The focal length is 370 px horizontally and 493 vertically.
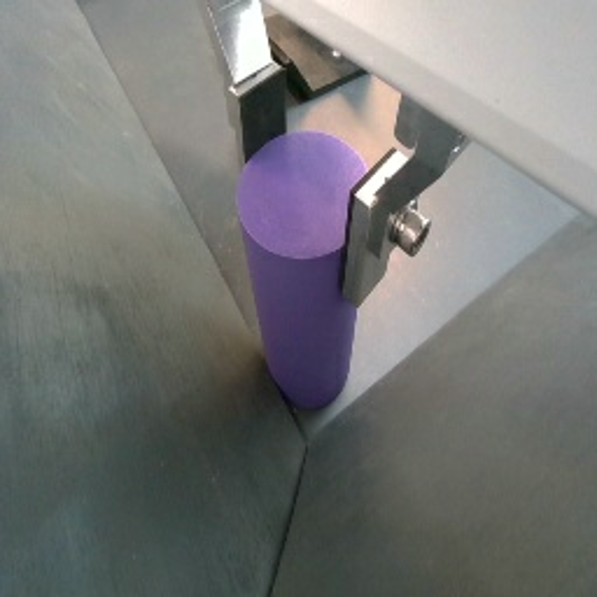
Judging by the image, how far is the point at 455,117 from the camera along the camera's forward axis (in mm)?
68

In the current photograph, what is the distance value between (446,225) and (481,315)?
3.17 inches

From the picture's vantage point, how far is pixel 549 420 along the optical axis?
0.12 meters

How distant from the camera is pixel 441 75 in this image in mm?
67

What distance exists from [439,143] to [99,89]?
28.6cm

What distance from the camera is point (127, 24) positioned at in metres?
0.41

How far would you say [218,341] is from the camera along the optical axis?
0.18 m

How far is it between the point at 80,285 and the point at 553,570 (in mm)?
167

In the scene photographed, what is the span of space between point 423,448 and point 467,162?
0.753 feet

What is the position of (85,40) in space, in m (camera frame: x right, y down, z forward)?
(-0.197, -0.184, 0.343)

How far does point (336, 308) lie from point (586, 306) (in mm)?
116

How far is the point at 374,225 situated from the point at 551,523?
0.08 meters

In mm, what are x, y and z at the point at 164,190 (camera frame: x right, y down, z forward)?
(-89, -56, 252)

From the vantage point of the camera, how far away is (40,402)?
0.352ft

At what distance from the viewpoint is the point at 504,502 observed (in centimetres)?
10.4

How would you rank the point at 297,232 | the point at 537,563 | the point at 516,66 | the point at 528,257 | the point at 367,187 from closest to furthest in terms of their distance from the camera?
1. the point at 516,66
2. the point at 537,563
3. the point at 367,187
4. the point at 297,232
5. the point at 528,257

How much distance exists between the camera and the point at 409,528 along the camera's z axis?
0.11 meters

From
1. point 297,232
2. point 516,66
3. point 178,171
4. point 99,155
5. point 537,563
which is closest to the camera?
point 516,66

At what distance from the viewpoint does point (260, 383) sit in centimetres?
18.8

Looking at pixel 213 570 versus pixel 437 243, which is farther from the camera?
pixel 437 243

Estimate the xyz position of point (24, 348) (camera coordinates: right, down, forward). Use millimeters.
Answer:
(-85, 12, 114)

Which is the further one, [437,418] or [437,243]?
[437,243]

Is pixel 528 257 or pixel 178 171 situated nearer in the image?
pixel 528 257
